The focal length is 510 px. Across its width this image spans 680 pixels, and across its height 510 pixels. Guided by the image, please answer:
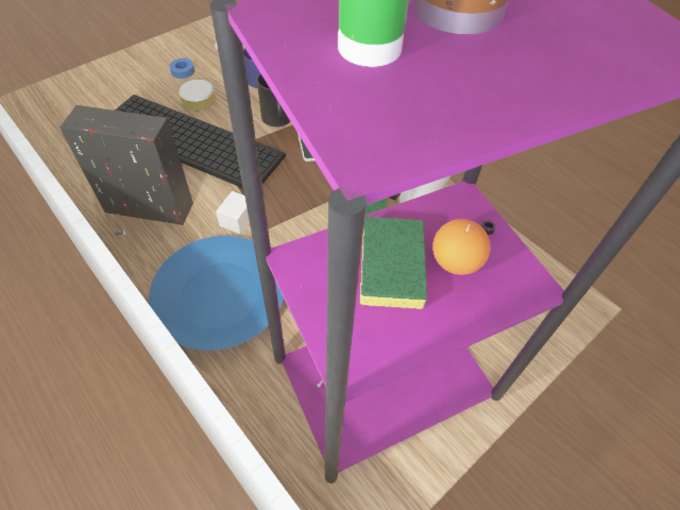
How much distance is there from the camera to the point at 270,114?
1.193 m

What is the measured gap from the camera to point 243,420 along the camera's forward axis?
2.661 feet

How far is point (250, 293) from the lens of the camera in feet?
3.095

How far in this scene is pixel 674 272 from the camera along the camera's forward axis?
1867 millimetres

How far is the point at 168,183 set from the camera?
938 millimetres

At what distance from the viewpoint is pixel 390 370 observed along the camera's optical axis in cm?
53.4

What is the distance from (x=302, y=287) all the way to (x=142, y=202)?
1.810ft

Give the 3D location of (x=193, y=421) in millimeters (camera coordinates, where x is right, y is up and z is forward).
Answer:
(-431, -491, 1503)

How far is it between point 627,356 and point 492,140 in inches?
65.45

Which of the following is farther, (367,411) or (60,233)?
(60,233)

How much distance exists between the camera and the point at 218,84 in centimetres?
131.1

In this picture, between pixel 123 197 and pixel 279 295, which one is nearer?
pixel 279 295

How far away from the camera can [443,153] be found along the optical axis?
286mm

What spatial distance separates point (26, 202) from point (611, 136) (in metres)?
2.488

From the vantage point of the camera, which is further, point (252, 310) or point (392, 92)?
point (252, 310)

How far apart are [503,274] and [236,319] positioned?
49.5 centimetres

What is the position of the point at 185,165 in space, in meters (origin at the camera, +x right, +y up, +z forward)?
(-0.346, 0.201, 1.138)

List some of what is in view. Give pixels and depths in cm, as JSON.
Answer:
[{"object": "box", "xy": [130, 163], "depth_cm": 91.1}, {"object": "can", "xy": [197, 95], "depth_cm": 122.8}, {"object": "plate", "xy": [210, 293], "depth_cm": 94.1}]
